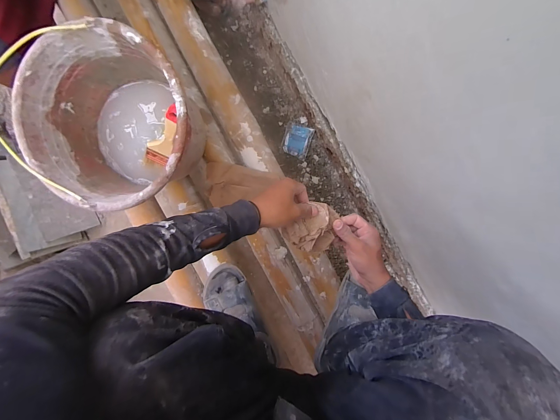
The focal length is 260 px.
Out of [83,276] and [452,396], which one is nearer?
[452,396]

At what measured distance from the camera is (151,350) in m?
0.218

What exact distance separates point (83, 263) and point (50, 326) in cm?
5.3

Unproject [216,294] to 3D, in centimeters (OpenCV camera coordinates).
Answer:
(-13.8, 18.4, 57.4)

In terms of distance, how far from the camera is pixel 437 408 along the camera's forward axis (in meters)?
0.181

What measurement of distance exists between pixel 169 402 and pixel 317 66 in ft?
1.877

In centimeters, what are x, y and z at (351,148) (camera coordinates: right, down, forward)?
(16.4, -14.0, 60.5)

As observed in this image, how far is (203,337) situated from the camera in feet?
0.849

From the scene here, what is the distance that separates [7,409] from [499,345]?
1.036 ft

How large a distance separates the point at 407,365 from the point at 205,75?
61.8 cm

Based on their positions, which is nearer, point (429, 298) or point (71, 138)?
point (71, 138)

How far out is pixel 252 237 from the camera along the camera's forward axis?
59.9 centimetres

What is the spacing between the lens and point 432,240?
1.447ft

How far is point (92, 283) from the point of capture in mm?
221

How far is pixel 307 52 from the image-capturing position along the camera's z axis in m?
0.548

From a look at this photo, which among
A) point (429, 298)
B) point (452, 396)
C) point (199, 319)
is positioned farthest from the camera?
point (429, 298)

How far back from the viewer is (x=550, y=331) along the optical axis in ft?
0.905

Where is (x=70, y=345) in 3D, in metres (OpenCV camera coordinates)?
(-0.146, 0.094, 0.184)

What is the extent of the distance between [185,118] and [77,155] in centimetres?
26.0

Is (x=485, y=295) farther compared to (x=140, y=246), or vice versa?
(x=485, y=295)

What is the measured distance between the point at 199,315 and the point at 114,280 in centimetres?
12.3

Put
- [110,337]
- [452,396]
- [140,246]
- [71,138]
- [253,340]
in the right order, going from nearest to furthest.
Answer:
[452,396], [110,337], [140,246], [253,340], [71,138]

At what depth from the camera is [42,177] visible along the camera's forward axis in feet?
1.375
